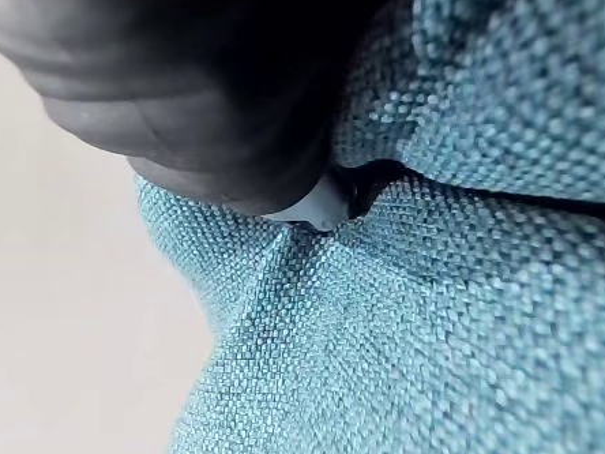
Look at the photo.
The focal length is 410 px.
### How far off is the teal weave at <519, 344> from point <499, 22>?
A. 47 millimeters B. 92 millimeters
A

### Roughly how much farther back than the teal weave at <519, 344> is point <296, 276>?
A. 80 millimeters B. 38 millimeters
B

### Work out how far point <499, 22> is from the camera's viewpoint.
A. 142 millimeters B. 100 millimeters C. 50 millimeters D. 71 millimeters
C

